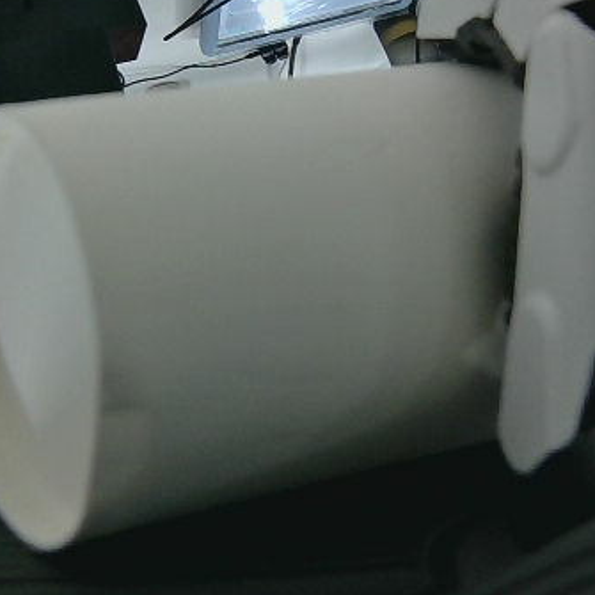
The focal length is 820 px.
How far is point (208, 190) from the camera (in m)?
0.108
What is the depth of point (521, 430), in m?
0.108
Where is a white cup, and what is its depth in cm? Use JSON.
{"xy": [222, 293], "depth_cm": 10.3}
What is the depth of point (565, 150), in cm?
10.2
